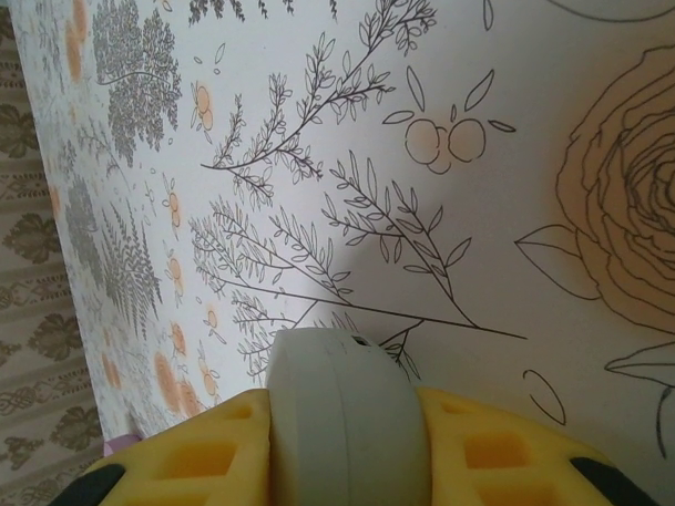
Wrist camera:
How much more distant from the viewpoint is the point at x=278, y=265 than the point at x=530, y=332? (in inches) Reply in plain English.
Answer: Measured from the camera, the point at x=278, y=265 sits behind the point at x=530, y=332 by 2.5 inches.
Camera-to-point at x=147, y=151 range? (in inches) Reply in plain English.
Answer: From the lens, the point at x=147, y=151 is about 8.7 inches away.
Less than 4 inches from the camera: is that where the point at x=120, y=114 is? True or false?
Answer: False
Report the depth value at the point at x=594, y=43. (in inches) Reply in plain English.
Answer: The image puts the point at x=594, y=43 at a depth of 2.4 inches.
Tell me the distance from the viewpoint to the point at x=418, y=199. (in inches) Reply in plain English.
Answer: The image puts the point at x=418, y=199 at a depth of 3.7 inches.
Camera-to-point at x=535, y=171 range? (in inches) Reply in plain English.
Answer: From the viewpoint of this photo, the point at x=535, y=171 is 2.8 inches away.
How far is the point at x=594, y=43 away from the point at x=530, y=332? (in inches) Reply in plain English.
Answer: Measured point to point, the point at x=594, y=43 and the point at x=530, y=332 are 1.9 inches apart.
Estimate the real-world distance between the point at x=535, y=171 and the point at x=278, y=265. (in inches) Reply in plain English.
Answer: A straight line from the point at x=535, y=171 to the point at x=278, y=265 would be 3.5 inches long.
